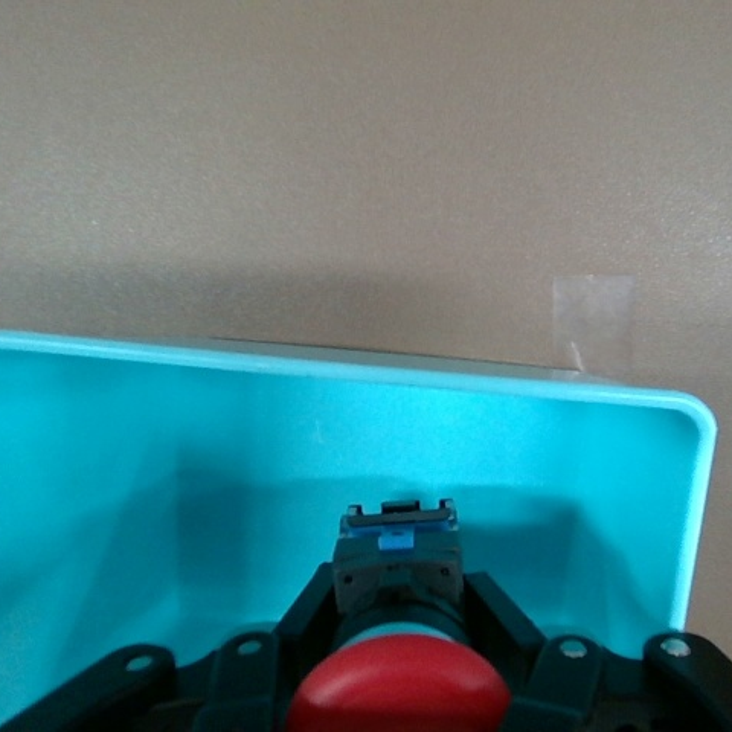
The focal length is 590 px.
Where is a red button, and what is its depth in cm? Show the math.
Pixel: (397, 694)
Edges: (304, 681), (500, 681)
Apparent span = 500 - 304 = 196 px
Physical span ~ 3.3 cm
Depth = focal length * physical span / apparent span = 590 * 3.3 / 196 = 9.9 cm
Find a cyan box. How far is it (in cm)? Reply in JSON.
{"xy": [107, 459], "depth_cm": 14.9}
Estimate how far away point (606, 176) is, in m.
0.168
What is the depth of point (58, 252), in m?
0.175
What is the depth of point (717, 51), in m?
0.162
